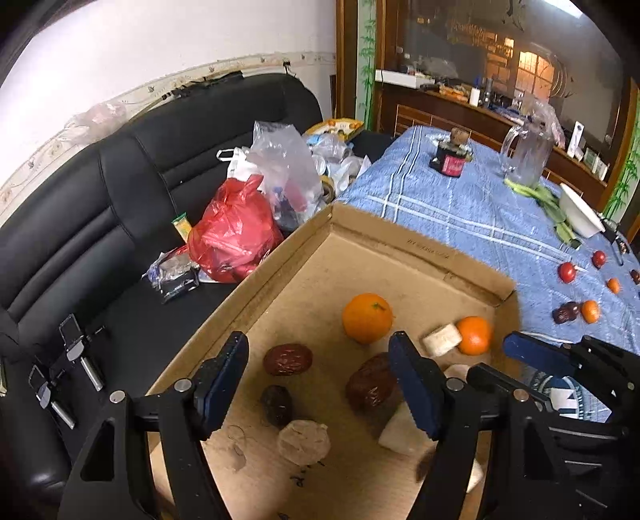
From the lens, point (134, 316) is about 58.1 centimetres away.
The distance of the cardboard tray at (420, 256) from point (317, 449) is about 18.5 centimetres.
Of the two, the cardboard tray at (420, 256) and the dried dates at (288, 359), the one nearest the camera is the dried dates.
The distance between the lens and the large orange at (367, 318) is 15.9 centimetres.
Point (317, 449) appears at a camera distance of 10.7 centimetres.
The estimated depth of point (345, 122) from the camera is 112.6 centimetres.
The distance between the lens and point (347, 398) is 13.9 centimetres.
